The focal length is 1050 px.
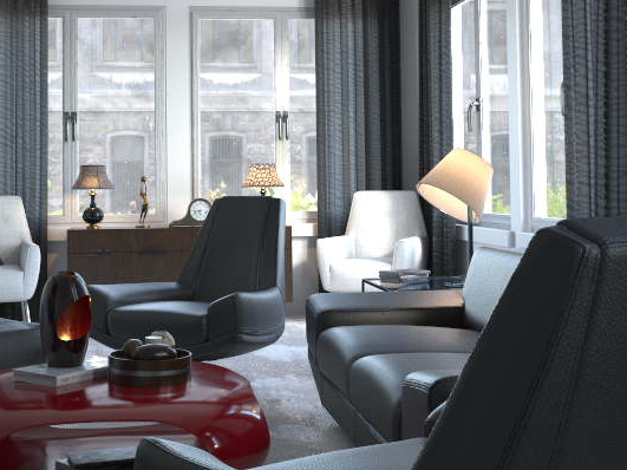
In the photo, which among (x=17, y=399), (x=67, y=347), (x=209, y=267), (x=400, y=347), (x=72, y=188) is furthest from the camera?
(x=72, y=188)

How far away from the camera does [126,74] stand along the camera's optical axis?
6927mm

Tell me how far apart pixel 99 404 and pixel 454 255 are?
3873mm

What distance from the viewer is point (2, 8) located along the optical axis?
6.63m

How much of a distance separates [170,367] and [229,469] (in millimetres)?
1359

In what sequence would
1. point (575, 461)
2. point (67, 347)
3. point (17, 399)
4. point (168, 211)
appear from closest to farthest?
point (575, 461)
point (17, 399)
point (67, 347)
point (168, 211)

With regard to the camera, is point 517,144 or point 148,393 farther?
point 517,144

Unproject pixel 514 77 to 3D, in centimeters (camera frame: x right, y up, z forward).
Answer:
(106, 83, 551)

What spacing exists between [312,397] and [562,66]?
202cm

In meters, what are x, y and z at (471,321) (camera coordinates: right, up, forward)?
(0.58, -0.31, 3.88)

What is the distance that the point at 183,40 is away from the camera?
6.96 meters

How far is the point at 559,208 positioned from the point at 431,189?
751 mm

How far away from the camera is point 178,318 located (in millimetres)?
4223

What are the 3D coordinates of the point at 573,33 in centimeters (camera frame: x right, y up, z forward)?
(111, 86, 447)

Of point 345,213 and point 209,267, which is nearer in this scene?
point 209,267

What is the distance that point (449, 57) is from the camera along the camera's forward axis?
20.8 feet

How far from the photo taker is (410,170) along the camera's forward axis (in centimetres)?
724

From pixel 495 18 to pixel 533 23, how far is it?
620 mm

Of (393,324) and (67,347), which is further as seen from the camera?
(393,324)

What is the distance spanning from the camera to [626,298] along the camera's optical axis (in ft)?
4.40

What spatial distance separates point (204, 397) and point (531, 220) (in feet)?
9.65

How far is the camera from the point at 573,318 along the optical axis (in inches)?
51.6

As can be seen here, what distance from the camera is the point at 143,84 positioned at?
6947 mm
